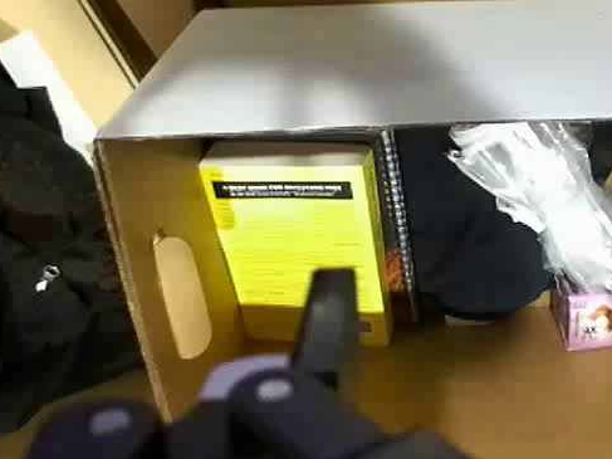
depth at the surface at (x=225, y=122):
0.593 m.
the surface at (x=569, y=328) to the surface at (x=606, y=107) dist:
0.302 m.
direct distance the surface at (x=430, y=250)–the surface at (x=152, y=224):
0.282 m.
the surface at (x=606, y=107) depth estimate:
0.568 m.
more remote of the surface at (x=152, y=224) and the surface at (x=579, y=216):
The surface at (x=579, y=216).
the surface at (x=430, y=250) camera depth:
0.847 m.
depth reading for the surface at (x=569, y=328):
0.814 m.
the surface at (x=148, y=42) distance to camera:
0.826 m.
